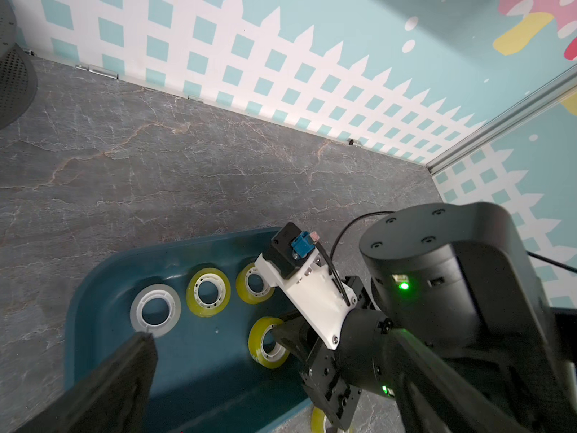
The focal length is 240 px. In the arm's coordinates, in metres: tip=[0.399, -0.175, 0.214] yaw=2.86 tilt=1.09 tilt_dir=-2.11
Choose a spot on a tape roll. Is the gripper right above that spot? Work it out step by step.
Tape roll: at (209, 274)
Where the gripper would land: (183, 363)
Error right in the image ~ 0.013 m
Error up in the image ~ 0.083 m
Image right, in the arm's axes = (cos(yaw), sin(yaw)) = (cos(2.86), sin(2.86)) = (-0.961, 0.278)
Image up, in the arm's axes = (-sin(yaw), cos(yaw)) = (-0.278, -0.961)
Move = error right * image right + error up * image up = 0.013 * (-0.961, 0.278) + 0.083 * (-0.278, -0.961) = (-0.036, -0.076) m
New position = tip + move = (0.399, -0.175) + (-0.036, -0.076) = (0.363, -0.251) m
Distance to move = sqrt((-0.036)**2 + (-0.076)**2) = 0.084 m
Lined up (within 0.02 m)? 0.084 >= 0.02, so no
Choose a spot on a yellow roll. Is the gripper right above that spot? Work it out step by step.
Yellow roll: at (250, 296)
Where the gripper would land: (183, 363)
Error right in the image ~ 0.065 m
Error up in the image ~ 0.066 m
Image right, in the arm's axes = (cos(yaw), sin(yaw)) = (cos(2.86), sin(2.86)) = (-0.961, 0.278)
Image up, in the arm's axes = (-sin(yaw), cos(yaw)) = (-0.278, -0.961)
Move = error right * image right + error up * image up = 0.065 * (-0.961, 0.278) + 0.066 * (-0.278, -0.961) = (-0.081, -0.045) m
New position = tip + move = (0.399, -0.175) + (-0.081, -0.045) = (0.318, -0.220) m
Distance to move = sqrt((-0.081)**2 + (-0.045)**2) = 0.093 m
Lined up (within 0.02 m)? 0.093 >= 0.02, so no
